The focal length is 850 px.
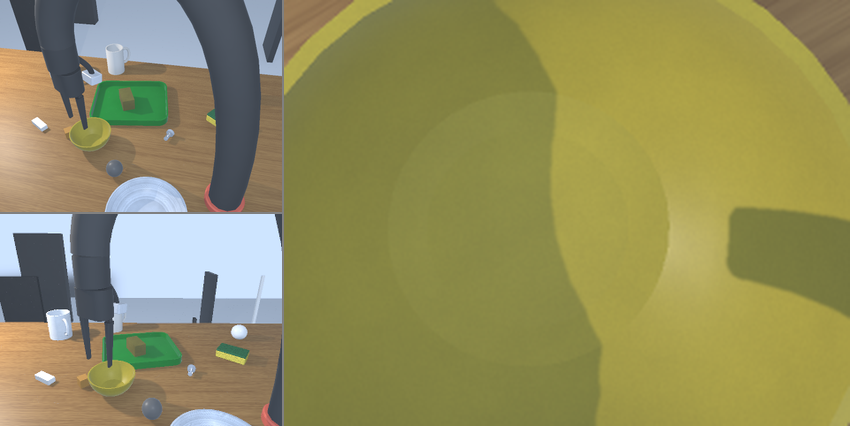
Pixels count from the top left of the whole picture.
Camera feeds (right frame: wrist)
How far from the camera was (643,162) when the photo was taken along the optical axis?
0.190m

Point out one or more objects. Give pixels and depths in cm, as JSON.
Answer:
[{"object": "bowl", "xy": [548, 260], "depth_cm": 19.2}]

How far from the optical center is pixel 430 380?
187 mm

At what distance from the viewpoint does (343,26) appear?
0.135 m

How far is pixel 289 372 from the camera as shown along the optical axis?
16.0 cm

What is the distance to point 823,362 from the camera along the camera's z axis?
0.544 feet
